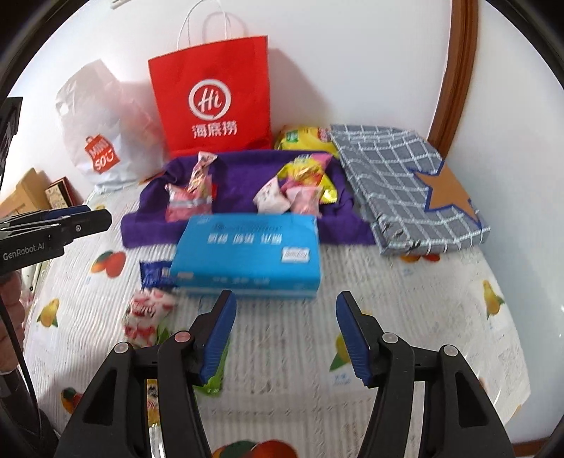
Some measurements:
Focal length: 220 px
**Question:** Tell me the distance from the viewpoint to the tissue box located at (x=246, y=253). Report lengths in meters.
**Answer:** 0.209

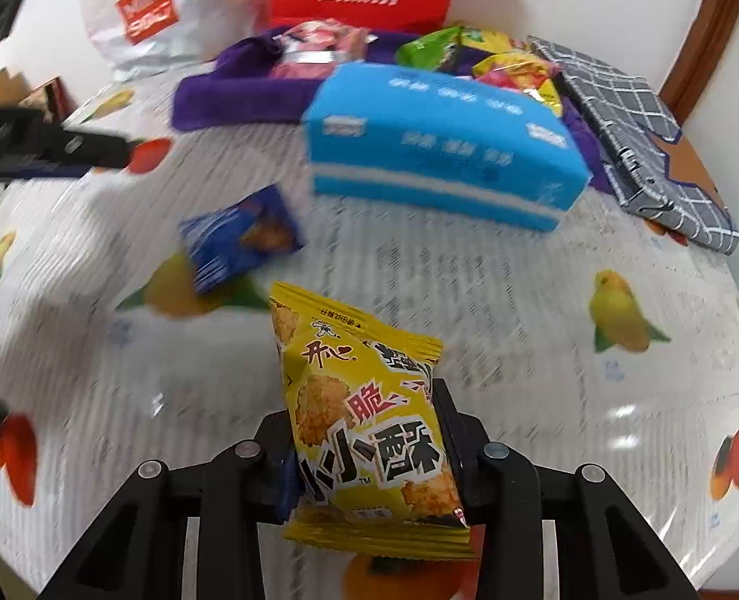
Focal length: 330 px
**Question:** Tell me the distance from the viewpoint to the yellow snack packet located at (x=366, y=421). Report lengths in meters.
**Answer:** 0.073

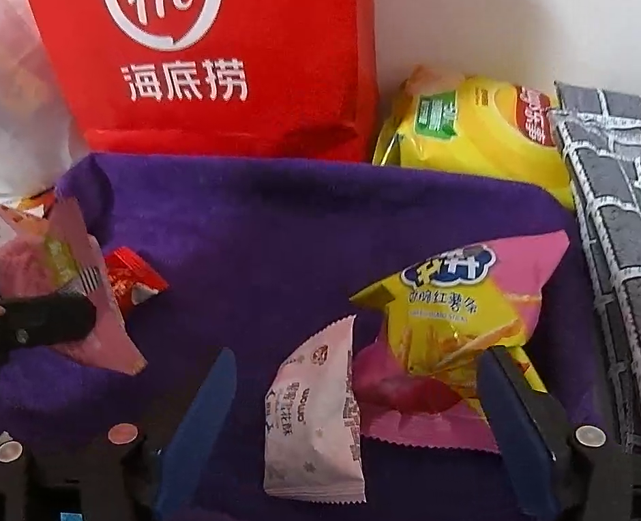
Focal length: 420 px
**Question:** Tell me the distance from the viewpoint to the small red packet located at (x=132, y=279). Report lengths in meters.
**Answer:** 0.220

